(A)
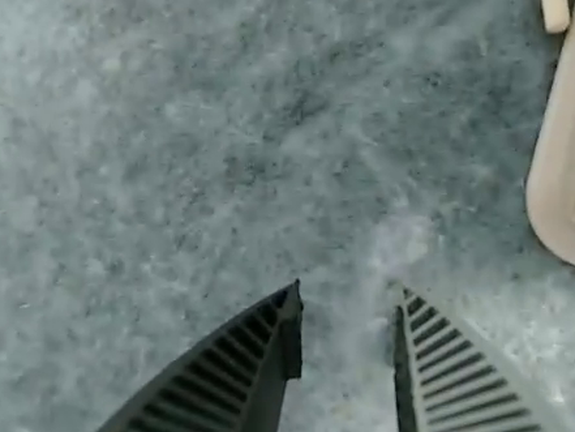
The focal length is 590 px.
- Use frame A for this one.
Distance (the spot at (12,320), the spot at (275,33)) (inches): 4.3
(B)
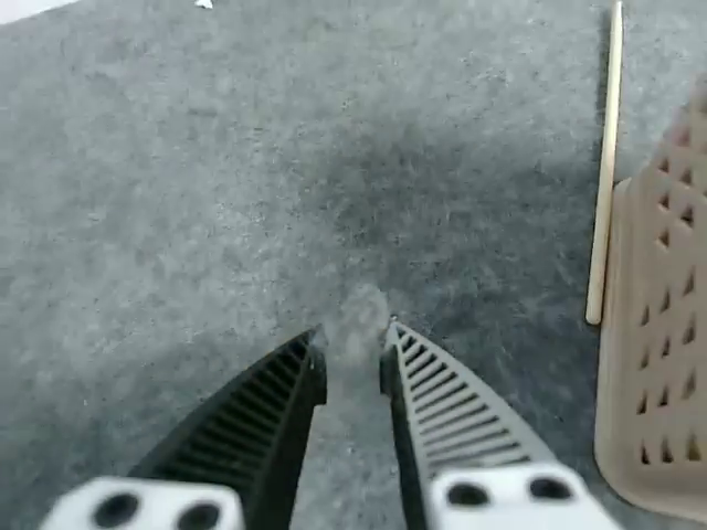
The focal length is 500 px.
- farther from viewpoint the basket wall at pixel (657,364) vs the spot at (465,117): spot at (465,117)
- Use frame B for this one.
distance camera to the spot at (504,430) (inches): 3.6
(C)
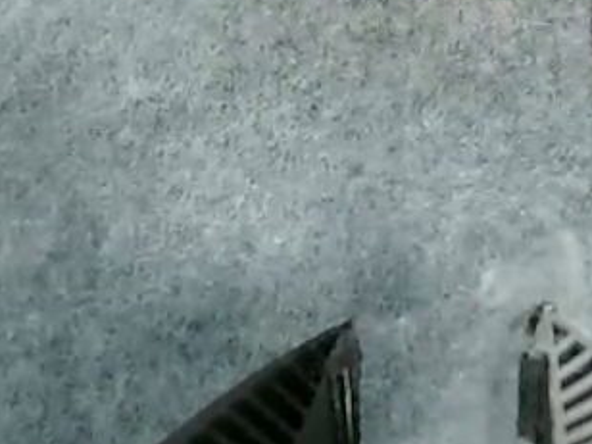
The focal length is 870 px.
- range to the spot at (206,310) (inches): 7.4
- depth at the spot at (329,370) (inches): 4.9
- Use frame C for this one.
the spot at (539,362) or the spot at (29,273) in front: spot at (539,362)
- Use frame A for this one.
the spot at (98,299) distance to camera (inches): 6.7
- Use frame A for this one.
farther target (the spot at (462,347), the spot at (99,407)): spot at (99,407)
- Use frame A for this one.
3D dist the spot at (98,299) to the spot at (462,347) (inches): 4.2
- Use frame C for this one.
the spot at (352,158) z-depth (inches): 7.2
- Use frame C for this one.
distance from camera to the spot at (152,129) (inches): 8.0
